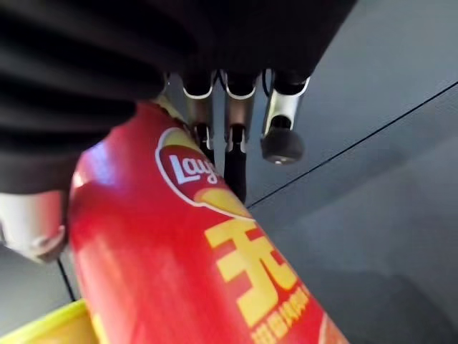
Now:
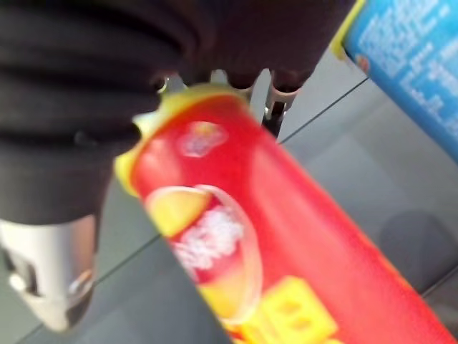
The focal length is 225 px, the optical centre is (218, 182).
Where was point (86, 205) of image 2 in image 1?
moved
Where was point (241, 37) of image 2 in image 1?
on the gripper
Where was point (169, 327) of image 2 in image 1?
hidden
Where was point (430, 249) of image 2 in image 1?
out of view
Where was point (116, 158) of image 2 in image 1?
moved
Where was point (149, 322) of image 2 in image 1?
hidden
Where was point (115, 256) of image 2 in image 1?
hidden
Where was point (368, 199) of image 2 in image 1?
out of view
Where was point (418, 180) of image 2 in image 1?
out of view
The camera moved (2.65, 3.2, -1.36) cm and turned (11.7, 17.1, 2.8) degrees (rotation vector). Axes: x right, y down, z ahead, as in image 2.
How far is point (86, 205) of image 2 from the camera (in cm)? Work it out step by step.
Same point in image 1: it moved, so can't triangulate
Estimated depth ≈ 6.5 cm
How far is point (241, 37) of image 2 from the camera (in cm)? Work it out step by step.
Same point in image 1: it moves with the camera, so can't triangulate
Estimated depth ≈ 6.6 cm
